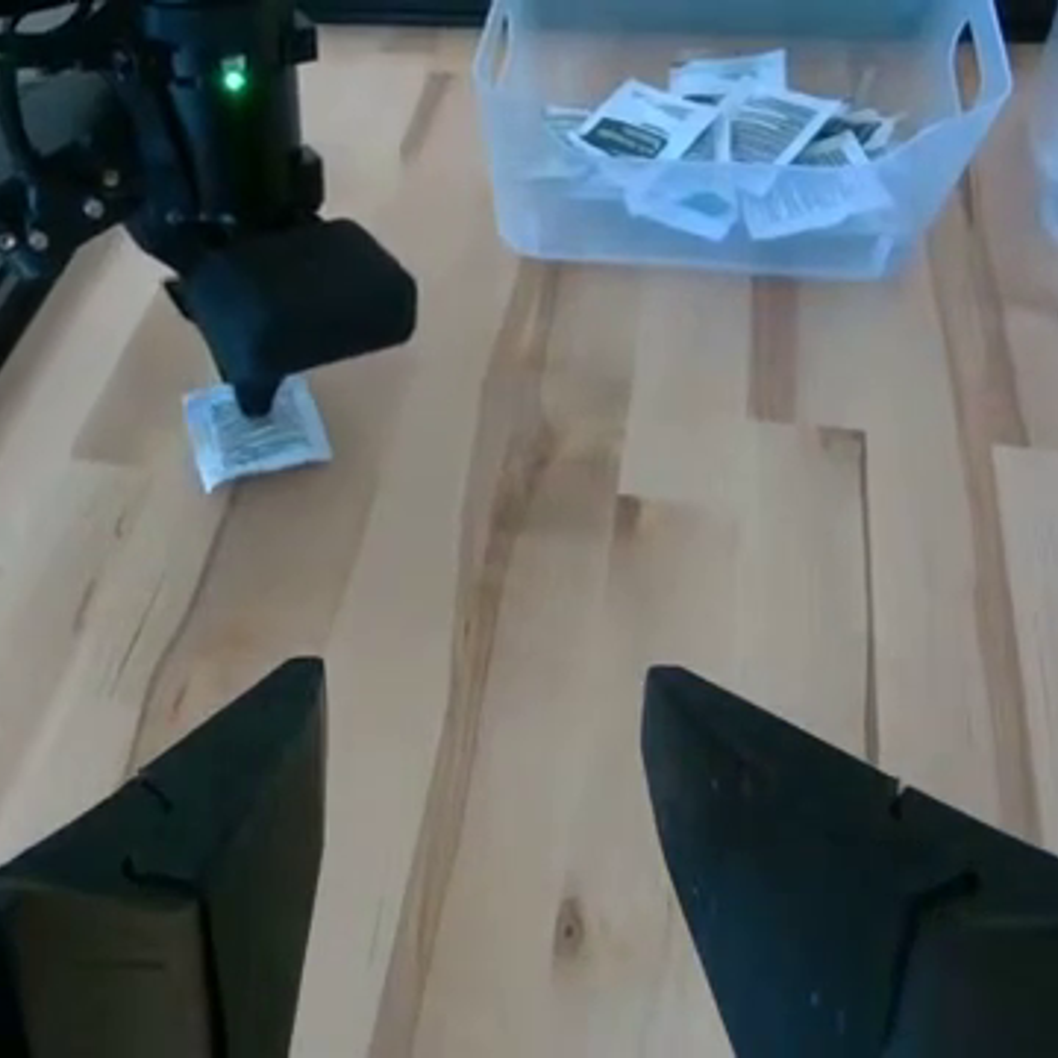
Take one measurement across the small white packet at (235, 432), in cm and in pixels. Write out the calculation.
Real span ≈ 5.3 cm
Opposite edges: (190, 444), (318, 411)
Span in the image = sqrt((318 - 190)^2 + (444 - 411)^2) = 132 px
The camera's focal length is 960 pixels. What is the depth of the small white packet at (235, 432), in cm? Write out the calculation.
Depth = focal length * real span / span in the image = 960 * 5.3 / 132 = 38.5 cm
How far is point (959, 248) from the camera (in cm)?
40.5
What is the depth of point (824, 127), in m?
0.42
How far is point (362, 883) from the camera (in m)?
0.28
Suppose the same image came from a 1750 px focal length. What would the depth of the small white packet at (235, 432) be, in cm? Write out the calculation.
Depth = focal length * real span / span in the image = 1750 * 5.3 / 132 = 70.3 cm
